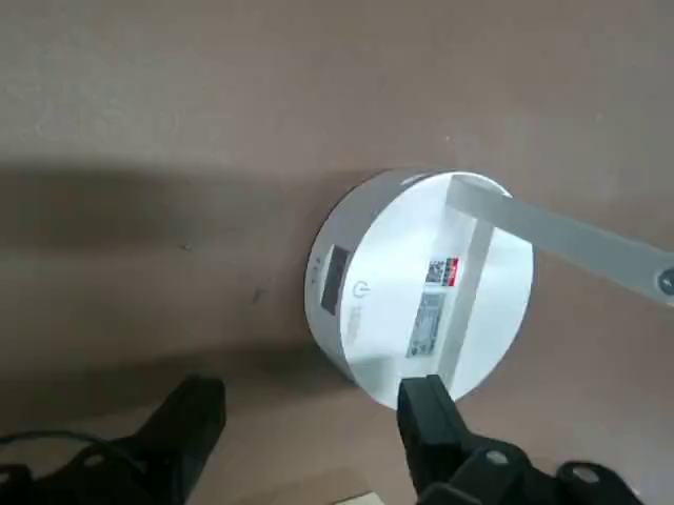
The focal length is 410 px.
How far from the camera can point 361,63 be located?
0.609 ft

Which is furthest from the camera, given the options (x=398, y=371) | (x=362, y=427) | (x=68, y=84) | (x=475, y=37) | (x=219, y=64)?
(x=362, y=427)

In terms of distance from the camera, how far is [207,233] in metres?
0.17

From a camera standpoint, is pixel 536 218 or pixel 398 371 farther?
pixel 398 371

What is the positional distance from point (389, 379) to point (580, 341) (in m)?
0.22

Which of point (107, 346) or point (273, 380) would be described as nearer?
point (107, 346)

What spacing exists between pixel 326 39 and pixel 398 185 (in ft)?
0.23

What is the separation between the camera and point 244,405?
7.67 inches

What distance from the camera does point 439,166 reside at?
0.22 metres

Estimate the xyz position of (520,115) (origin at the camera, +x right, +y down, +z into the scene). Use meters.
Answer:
(0.107, -0.084, 0.239)

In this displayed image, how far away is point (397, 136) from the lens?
203 millimetres

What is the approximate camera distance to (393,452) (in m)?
0.25

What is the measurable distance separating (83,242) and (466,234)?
0.17m

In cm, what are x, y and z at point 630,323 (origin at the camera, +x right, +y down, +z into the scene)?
(25.5, 5.9, 35.5)

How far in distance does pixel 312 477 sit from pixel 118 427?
107 millimetres

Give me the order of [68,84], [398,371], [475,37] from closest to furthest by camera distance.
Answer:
[68,84], [398,371], [475,37]

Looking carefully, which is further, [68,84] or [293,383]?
[293,383]

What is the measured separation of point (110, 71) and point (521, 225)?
0.16 m

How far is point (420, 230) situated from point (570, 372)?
236 mm

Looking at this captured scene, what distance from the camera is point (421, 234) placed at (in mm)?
177

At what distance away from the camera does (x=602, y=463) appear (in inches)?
15.18

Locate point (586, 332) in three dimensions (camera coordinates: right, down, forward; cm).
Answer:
(19.7, 6.1, 32.3)

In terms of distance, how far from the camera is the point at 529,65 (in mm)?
234
